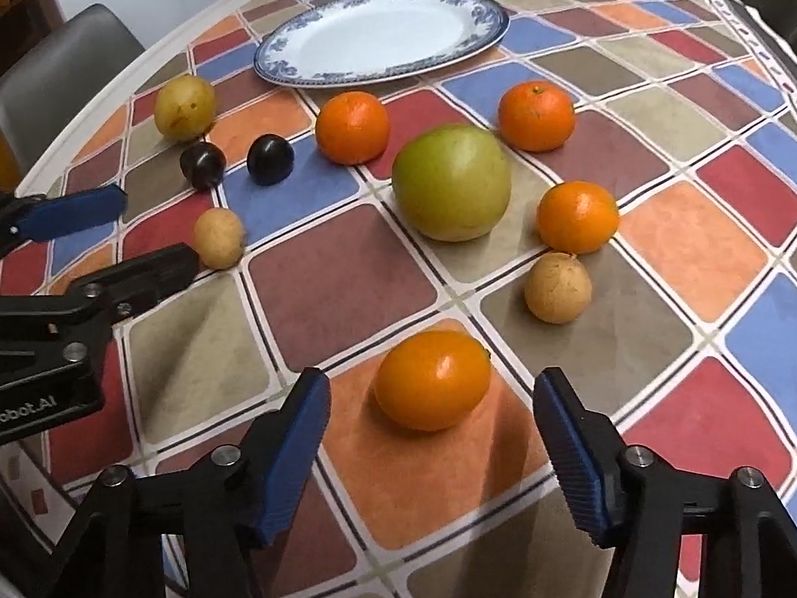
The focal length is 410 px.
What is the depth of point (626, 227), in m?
0.177
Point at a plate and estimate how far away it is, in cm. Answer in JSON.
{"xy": [386, 35], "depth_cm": 31.0}
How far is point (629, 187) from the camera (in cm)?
19.1
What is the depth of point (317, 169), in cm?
21.6
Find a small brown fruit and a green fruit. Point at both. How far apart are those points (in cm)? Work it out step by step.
Small brown fruit: at (557, 284), depth ≈ 13.7 cm
Green fruit: at (453, 173), depth ≈ 14.7 cm
Difference across the image ≈ 5.3 cm
Depth difference = 14.7 - 13.7 = 1.0 cm
Total distance = √(difference across the image² + depth difference²) = √(5.3² + 1.0²) = 5.4 cm
